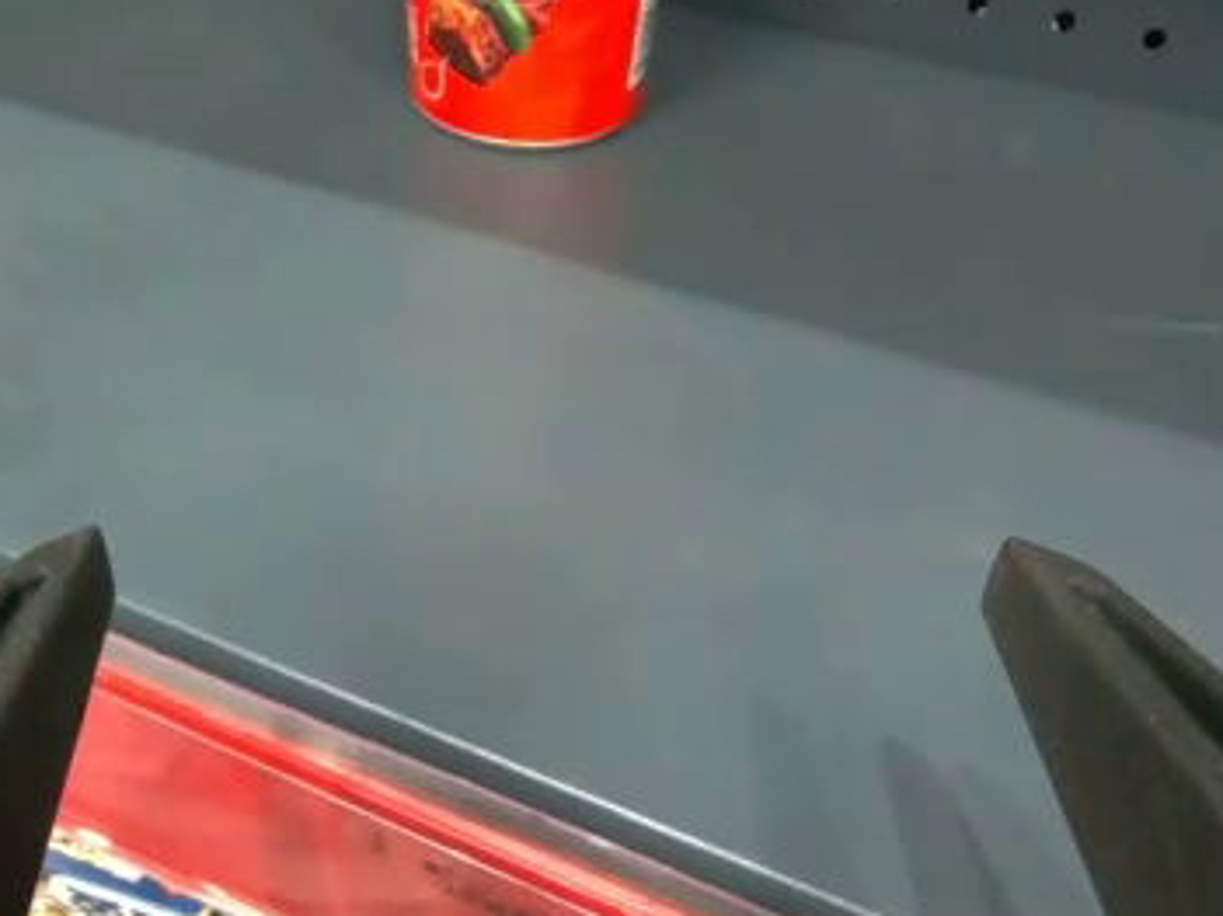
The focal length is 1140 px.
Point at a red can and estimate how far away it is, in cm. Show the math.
Position in the image: (531, 47)
Edges: (412, 62), (646, 62)
Size in the image = 646 - 412 = 234 px
Real size ≈ 6.1 cm
Distance from the camera = focal length × real size / size in the image = 1140 × 6.1 / 234 = 29.7 cm
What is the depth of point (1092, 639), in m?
0.104
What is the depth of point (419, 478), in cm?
21.8
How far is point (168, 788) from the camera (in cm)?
19.2
